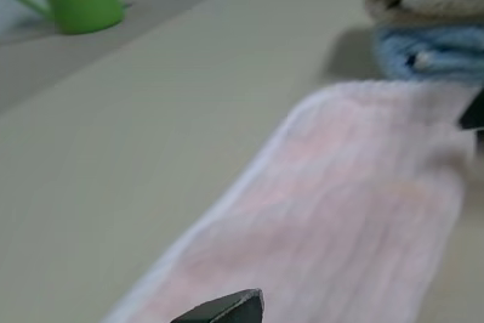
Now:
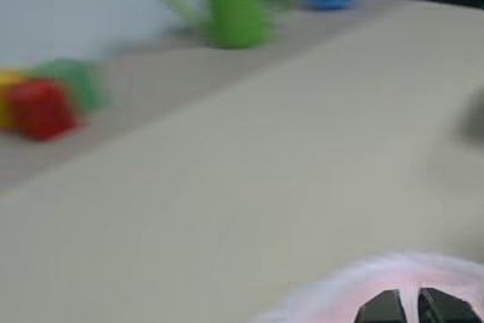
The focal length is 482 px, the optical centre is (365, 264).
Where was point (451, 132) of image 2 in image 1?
[320, 73]
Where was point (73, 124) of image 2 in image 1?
out of view
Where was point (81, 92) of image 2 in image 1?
out of view
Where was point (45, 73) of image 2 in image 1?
out of view
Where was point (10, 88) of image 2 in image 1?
out of view
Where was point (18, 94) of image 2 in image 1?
out of view
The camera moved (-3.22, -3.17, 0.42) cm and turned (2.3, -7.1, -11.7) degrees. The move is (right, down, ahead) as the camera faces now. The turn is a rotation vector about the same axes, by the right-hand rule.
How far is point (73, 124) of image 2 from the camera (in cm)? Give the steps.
Match in image 1: out of view, so can't triangulate
Depth: about 42.5 cm
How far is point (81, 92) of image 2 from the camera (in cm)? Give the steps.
Match in image 1: out of view, so can't triangulate
Depth: about 43.5 cm
